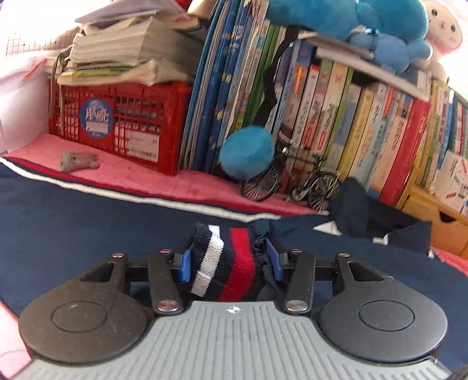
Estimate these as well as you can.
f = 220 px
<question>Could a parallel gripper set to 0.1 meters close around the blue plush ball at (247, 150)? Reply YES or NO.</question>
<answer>YES.</answer>
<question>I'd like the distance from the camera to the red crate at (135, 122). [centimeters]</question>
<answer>About 30.3 centimeters.</answer>
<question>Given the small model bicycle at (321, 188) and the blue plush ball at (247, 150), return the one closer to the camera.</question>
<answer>The blue plush ball.</answer>
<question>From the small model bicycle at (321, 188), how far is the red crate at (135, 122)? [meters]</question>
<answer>About 0.297 meters.</answer>
